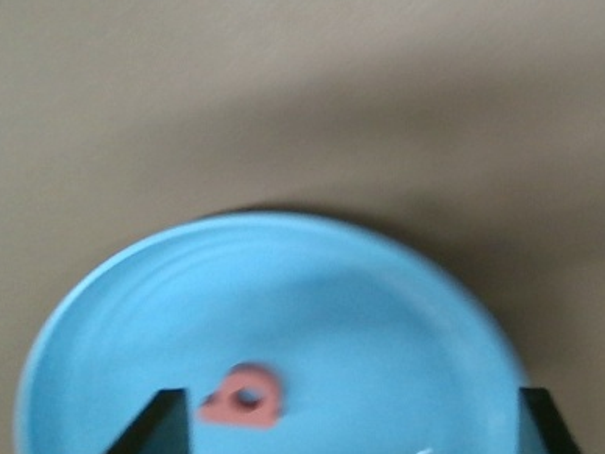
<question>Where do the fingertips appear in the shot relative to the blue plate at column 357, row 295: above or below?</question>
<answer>Below.</answer>
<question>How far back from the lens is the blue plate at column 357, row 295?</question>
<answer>227 mm.</answer>
